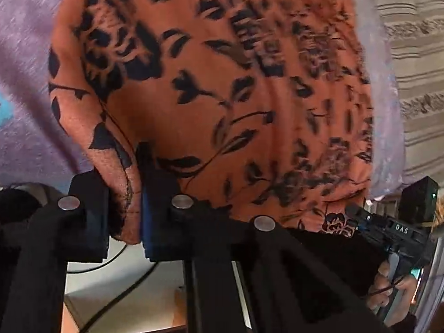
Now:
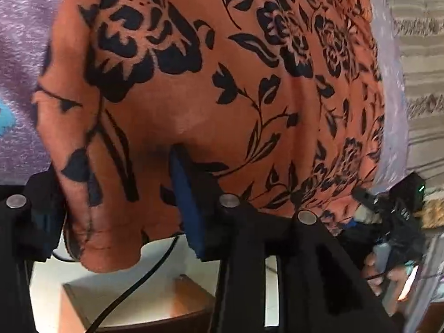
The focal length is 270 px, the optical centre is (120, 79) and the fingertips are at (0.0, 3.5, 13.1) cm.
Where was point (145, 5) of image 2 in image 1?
[113, 27]
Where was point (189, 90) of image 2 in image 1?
[152, 94]
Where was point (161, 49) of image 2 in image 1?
[127, 60]
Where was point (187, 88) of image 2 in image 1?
[151, 92]
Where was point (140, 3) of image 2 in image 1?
[108, 25]
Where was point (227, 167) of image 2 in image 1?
[200, 161]
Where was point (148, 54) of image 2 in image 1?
[116, 66]
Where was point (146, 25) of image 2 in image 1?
[114, 43]
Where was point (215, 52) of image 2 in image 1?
[180, 59]
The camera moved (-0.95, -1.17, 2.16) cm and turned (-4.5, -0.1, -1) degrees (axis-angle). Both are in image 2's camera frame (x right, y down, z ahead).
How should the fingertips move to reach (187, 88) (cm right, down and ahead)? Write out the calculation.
Match in image 1: (151, 92)
Lens distortion: too large to triangulate
Depth ≈ 12.2 cm
Right of the camera = (x - centre x) · depth / focal length = (187 - 120) · 12.2 / 270 = 3.0 cm
Down from the camera = (y - centre y) · depth / focal length = (88 - 79) · 12.2 / 270 = 0.4 cm
Offset = (right, down, depth) - fingertips = (3.0, 0.4, 12.2) - (0.0, 3.5, 13.1) = (3.0, -3.1, -0.9) cm
Would the fingertips close on that exact spot? no
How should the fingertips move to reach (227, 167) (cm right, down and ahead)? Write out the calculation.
Match in image 1: (200, 161)
Lens distortion: too large to triangulate
Depth ≈ 13.8 cm
Right of the camera ≈ 6.1 cm
Down from the camera ≈ 4.9 cm
Offset = (right, down, depth) - fingertips = (6.1, 4.9, 13.8) - (0.0, 3.5, 13.1) = (6.1, 1.4, 0.7) cm
Would the fingertips close on that exact spot? no
